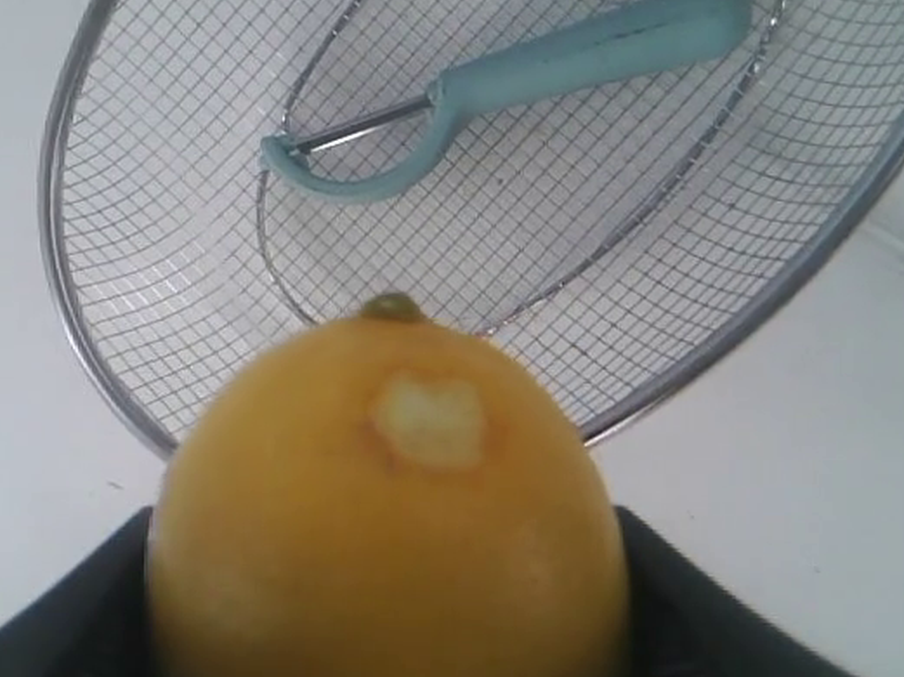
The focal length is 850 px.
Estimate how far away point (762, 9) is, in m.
0.279
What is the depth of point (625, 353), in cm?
28.8
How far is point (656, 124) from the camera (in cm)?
28.8
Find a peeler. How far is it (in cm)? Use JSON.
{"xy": [689, 25], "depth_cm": 26.0}
